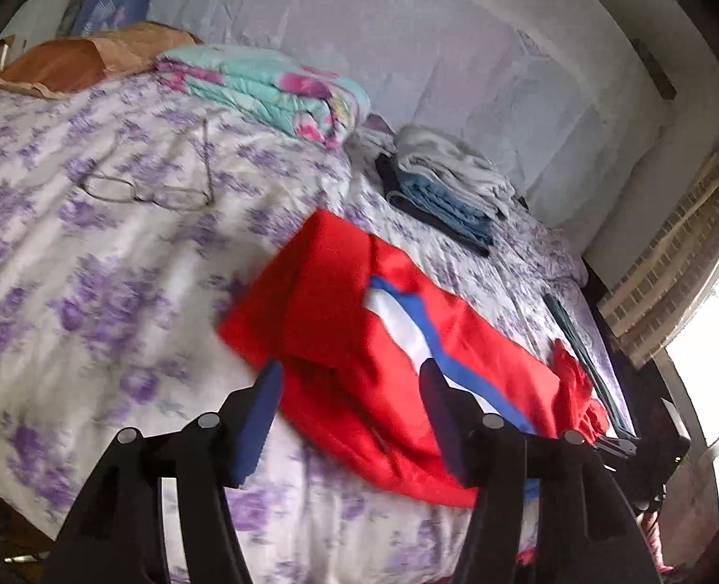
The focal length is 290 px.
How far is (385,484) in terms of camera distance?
13.4cm

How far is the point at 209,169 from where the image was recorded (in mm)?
254

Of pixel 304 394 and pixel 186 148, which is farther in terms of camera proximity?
pixel 186 148

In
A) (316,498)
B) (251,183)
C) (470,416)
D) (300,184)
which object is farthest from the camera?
(300,184)

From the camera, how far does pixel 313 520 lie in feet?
0.374

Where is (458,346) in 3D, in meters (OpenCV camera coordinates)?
(0.077, 0.042, 0.216)

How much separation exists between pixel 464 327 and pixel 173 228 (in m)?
0.243

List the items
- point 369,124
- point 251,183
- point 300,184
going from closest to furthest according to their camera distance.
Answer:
point 251,183
point 300,184
point 369,124

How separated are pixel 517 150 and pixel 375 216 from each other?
686 mm

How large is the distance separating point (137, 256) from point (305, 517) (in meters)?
0.181

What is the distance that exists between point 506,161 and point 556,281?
0.429 m

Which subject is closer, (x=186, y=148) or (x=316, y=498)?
(x=316, y=498)

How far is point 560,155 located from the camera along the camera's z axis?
0.730m

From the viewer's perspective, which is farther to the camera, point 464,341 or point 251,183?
point 251,183

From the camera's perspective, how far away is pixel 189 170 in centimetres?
23.2

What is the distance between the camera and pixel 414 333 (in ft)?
0.525

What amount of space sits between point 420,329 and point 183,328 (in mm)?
131

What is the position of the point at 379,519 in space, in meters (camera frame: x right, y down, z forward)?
(0.013, 0.131, 0.131)

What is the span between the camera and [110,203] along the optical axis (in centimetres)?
15.2

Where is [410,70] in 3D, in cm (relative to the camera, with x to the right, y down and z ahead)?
(15.5, -65.2, 66.9)

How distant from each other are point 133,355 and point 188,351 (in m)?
0.029

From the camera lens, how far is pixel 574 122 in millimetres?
654

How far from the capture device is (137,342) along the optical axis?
11.0 centimetres
